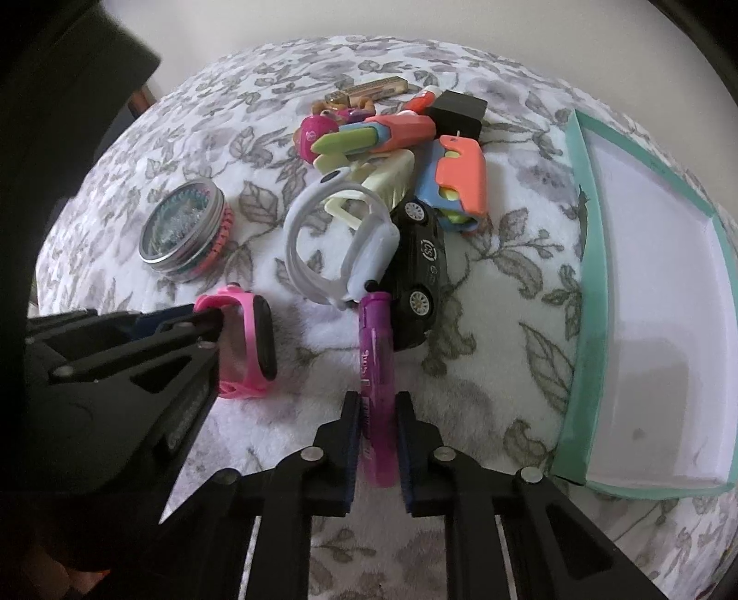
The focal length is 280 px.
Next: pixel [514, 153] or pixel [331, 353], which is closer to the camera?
pixel [331, 353]
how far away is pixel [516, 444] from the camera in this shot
11.4 cm
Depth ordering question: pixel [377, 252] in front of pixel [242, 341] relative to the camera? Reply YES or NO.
YES
